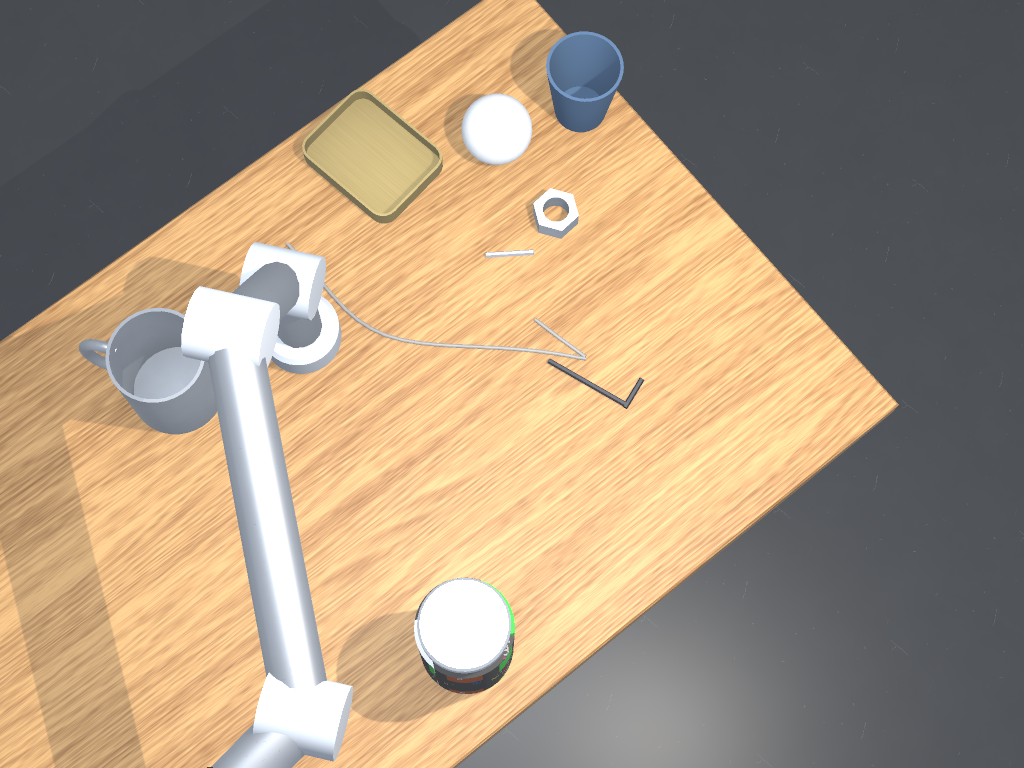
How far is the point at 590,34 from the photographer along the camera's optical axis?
1533 millimetres

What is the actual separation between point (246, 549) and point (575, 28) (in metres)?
1.395

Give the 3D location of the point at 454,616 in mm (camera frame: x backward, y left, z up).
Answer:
(-1322, 46, -185)

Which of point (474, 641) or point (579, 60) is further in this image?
point (579, 60)

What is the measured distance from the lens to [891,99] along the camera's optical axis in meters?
2.387

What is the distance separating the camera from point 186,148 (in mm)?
2354

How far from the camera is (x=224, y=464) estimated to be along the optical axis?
1504 millimetres

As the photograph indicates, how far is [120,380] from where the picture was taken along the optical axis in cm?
145.9

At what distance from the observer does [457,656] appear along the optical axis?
1.313 m

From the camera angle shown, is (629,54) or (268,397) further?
(629,54)

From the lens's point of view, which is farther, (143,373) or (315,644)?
(143,373)

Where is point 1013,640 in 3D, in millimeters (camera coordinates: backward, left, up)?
(-2167, -654, -334)

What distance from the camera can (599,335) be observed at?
5.059 feet

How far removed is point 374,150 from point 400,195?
0.174 ft

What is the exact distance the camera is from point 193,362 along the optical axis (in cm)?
152.7

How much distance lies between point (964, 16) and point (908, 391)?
583 millimetres

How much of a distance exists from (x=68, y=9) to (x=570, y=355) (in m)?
1.239

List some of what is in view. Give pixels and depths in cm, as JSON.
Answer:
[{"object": "nut", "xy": [560, 201], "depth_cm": 156.6}]
